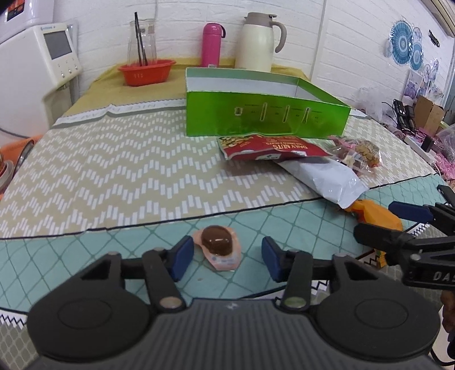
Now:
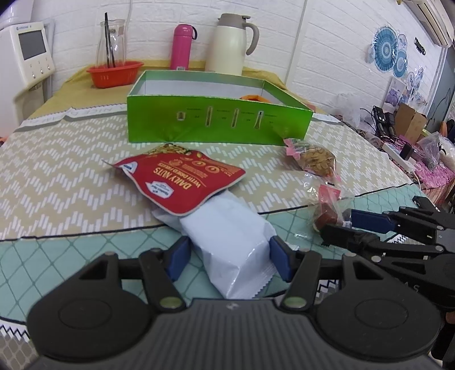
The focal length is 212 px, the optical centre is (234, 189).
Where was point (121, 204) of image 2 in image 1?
[197, 192]
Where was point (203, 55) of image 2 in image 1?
[231, 53]
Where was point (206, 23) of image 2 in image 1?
[232, 22]
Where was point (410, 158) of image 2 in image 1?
[431, 150]
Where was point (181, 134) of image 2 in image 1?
[237, 128]
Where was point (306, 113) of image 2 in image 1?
[346, 109]
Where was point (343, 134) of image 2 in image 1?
[372, 128]
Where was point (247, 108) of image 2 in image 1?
[296, 104]
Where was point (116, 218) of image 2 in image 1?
[195, 205]
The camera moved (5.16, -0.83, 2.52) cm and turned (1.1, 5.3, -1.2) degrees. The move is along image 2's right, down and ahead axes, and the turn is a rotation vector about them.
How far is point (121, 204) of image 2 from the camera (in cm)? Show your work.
Match in image 1: (197, 192)
Lens distortion: too large to triangulate
Estimated depth ≈ 18.2 cm
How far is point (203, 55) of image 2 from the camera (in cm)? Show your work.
Match in image 1: (231, 53)
Lens distortion: too large to triangulate
Estimated depth ≈ 65.9 cm
